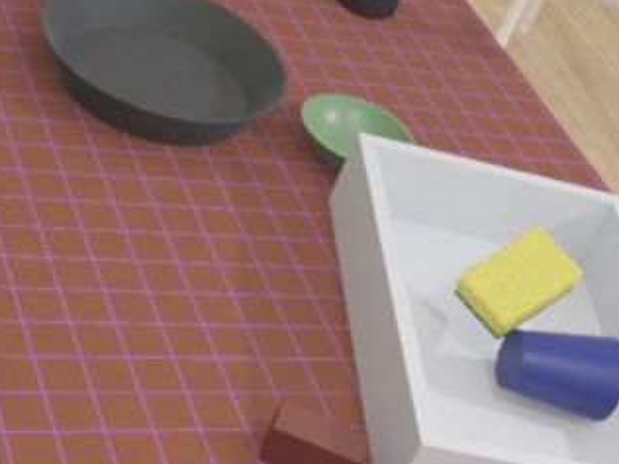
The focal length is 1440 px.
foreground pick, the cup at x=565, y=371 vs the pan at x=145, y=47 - The cup
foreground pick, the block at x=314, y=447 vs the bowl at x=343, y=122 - The block
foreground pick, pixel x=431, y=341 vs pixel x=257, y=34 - Pixel x=431, y=341
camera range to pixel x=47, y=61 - 1.35 m
